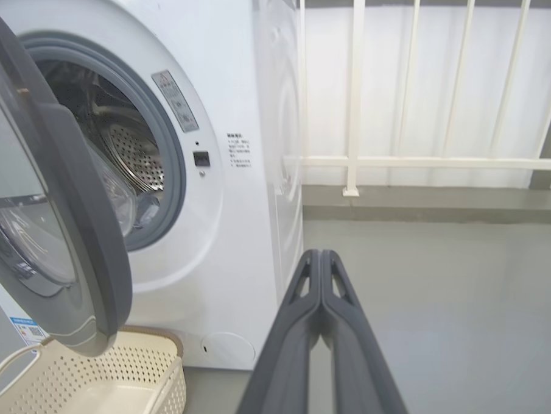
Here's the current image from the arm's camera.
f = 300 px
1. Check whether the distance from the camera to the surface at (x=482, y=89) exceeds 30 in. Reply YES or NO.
YES.
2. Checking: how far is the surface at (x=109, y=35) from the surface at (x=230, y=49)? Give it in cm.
15.5 cm.
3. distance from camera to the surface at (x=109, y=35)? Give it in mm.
382 mm.
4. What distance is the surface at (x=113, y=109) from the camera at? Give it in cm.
72.0 cm.
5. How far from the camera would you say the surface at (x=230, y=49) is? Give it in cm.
35.2 cm.
